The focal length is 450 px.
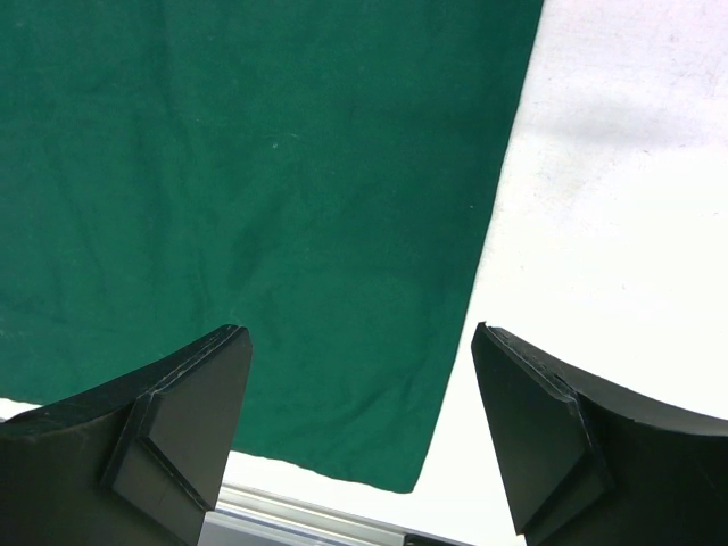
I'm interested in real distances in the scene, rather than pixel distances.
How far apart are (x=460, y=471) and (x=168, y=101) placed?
13.63 inches

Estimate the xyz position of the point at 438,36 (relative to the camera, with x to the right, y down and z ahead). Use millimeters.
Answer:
(37, -112, 212)

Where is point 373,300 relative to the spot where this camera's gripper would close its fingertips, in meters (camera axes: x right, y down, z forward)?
(0.011, 0.001, 0.147)

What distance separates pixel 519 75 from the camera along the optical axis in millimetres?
215

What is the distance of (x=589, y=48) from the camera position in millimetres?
205

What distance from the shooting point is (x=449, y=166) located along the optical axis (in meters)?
0.243

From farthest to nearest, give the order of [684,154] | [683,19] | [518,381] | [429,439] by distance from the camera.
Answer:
1. [429,439]
2. [684,154]
3. [683,19]
4. [518,381]

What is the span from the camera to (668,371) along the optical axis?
285 millimetres

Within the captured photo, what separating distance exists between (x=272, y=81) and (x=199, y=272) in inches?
5.59

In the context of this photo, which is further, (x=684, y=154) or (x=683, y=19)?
(x=684, y=154)

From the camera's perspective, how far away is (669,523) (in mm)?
60

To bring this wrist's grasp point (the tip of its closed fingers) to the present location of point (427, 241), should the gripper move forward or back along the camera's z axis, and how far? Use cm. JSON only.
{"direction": "forward", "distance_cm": 11.8}

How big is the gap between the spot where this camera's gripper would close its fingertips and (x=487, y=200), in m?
0.137

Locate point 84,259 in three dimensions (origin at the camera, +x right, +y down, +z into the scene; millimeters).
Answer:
(-204, -9, 328)

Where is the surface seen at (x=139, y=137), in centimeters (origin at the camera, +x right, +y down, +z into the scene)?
(-13.4, -8.1, 26.8)

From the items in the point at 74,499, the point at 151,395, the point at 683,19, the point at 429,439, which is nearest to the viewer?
the point at 74,499

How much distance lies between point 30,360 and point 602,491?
0.474 m

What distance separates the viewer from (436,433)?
35.2cm

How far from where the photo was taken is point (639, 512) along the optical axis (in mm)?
64

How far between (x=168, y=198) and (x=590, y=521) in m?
0.280

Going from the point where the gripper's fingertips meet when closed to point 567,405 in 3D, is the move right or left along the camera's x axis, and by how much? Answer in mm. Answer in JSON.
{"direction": "right", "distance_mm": 41}

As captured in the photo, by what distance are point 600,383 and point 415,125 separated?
17.6 cm

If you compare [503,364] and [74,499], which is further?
[503,364]

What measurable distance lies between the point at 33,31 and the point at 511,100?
0.264m

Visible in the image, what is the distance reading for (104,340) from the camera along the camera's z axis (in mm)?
367

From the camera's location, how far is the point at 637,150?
0.223m
